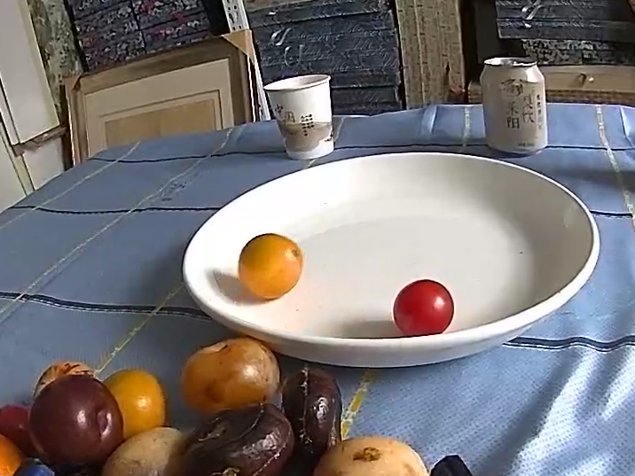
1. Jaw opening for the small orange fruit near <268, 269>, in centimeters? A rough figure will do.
Approximately 4 centimeters
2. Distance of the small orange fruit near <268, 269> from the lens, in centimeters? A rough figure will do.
Approximately 32 centimeters
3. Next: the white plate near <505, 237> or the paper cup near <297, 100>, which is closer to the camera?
The white plate
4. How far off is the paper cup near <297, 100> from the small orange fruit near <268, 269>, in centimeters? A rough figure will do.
Approximately 30 centimeters
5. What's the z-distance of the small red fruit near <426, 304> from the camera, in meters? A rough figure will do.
Approximately 0.25 meters
